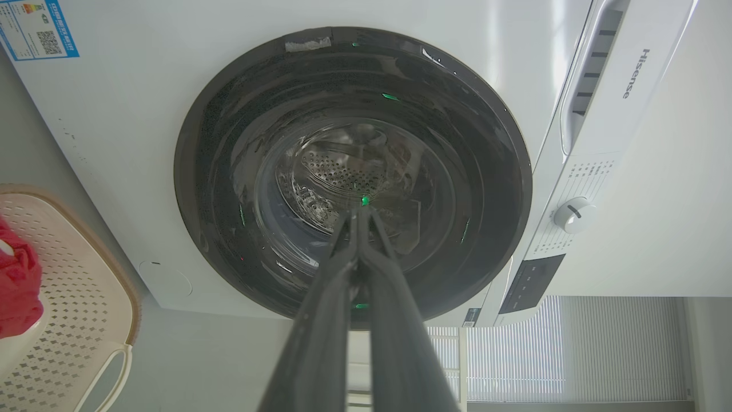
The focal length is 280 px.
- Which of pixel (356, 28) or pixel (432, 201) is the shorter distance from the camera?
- Pixel (356, 28)
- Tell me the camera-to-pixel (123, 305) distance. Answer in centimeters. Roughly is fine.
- Around 42 cm
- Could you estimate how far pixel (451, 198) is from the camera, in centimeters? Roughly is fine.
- Around 41 cm
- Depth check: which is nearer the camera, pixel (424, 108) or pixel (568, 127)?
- Pixel (424, 108)
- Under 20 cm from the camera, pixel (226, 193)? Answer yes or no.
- No
